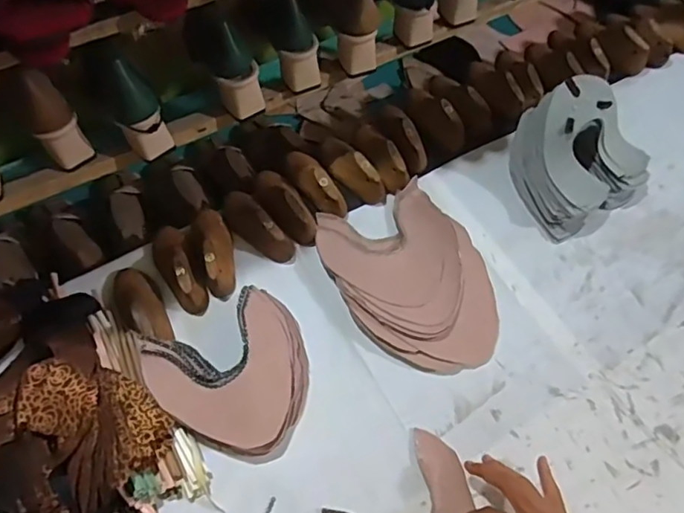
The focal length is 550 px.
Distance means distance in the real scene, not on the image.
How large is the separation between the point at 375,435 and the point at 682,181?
0.602 m

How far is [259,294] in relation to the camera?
0.676m

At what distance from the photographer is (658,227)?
30.56 inches

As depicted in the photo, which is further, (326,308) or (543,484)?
(326,308)

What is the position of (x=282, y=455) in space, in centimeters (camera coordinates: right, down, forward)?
(-6.8, 22.8, 62.9)

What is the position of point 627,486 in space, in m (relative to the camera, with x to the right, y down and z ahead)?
(0.317, 0.255, 0.610)

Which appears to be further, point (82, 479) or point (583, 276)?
point (583, 276)

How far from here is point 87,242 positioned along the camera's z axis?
32.63 inches

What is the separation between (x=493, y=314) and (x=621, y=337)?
16.2 cm

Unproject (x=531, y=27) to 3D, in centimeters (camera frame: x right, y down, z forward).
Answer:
(41.4, -49.9, 119.8)

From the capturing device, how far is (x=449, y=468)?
0.620m

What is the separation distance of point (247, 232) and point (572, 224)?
1.488ft

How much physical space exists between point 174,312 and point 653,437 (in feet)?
1.989

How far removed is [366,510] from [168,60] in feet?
2.949

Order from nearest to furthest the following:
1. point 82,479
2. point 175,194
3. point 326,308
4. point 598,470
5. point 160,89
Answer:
1. point 82,479
2. point 598,470
3. point 326,308
4. point 175,194
5. point 160,89

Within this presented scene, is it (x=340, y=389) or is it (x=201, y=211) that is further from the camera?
(x=201, y=211)

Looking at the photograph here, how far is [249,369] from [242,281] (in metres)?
0.151

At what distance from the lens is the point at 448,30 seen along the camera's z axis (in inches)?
33.07

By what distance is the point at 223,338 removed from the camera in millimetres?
718

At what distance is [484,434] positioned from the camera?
0.639 meters

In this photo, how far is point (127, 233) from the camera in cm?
81.4

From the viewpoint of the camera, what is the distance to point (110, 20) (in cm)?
55.5

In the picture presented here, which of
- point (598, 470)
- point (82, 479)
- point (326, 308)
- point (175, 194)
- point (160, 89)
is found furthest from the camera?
point (160, 89)
